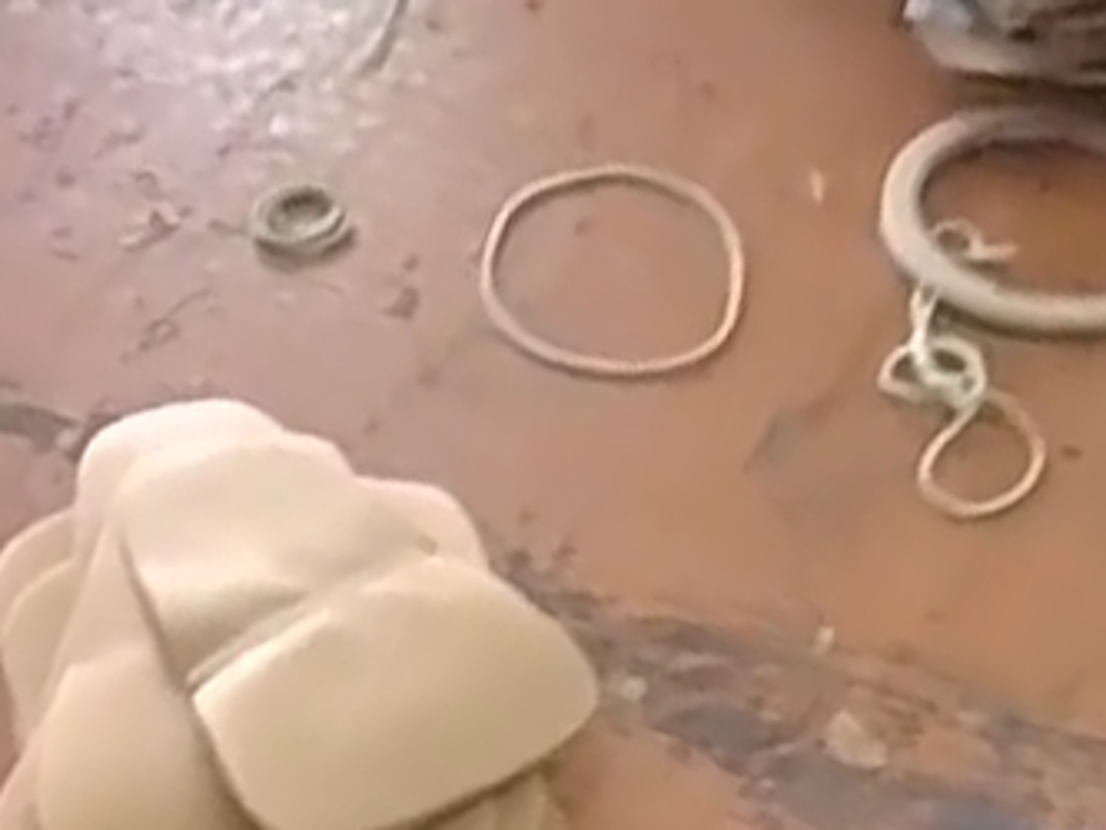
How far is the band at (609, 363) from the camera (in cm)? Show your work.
Edge pixels: (477, 270), (746, 270)
Actual size ≈ 7.6 cm
Size in pixels = 746 − 477 = 269 px
Focal length ≈ 2150 px
Distance = focal length × actual size / size in pixels = 2150 × 7.6 / 269 = 60.7 cm
